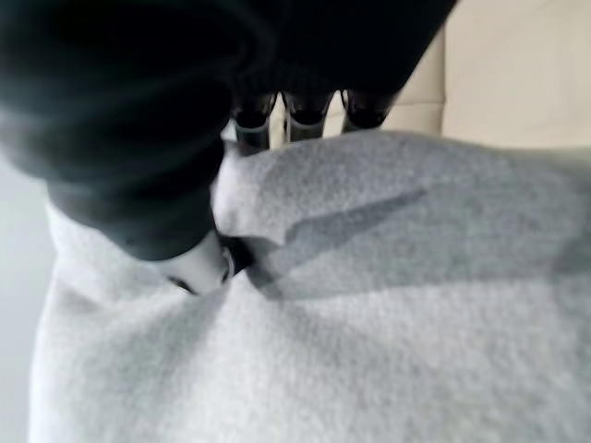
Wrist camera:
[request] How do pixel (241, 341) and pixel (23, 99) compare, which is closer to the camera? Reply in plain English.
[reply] Going with pixel (23, 99).
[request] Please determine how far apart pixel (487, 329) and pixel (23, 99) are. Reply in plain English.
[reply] Roughly 3.8 in.
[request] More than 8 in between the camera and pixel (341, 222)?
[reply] no
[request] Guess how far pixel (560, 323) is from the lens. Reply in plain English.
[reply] That's 2.5 in.
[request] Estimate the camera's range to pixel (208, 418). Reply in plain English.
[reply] It's roughly 3.2 in from the lens.
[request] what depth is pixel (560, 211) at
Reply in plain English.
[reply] 2.8 in.
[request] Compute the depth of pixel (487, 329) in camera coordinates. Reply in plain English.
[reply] Close to 2.7 in.
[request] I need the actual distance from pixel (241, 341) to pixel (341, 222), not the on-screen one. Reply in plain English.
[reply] Best guess: 1.8 in.
